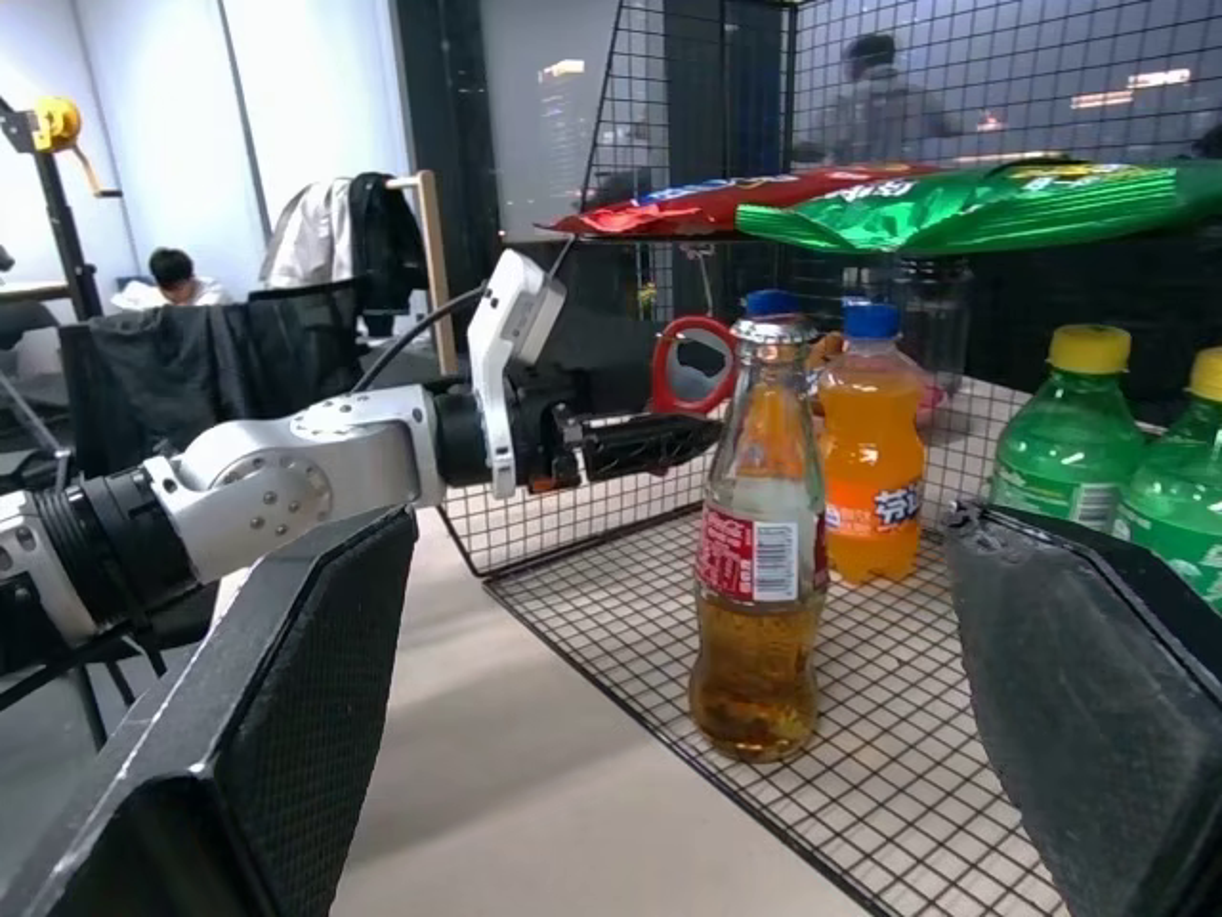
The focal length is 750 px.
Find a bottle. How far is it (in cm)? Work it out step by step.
Position in the image: (760, 558)
Edge pixels: (703, 523), (822, 529)
Apparent span = √((822 - 703)² + (529 - 523)²) = 119 px
Real span ≈ 4.6 cm
Depth = focal length × real span / apparent span = 750 × 4.6 / 119 = 29.0 cm
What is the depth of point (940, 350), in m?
0.65
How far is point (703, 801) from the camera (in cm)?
29.7
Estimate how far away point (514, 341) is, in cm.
34.7
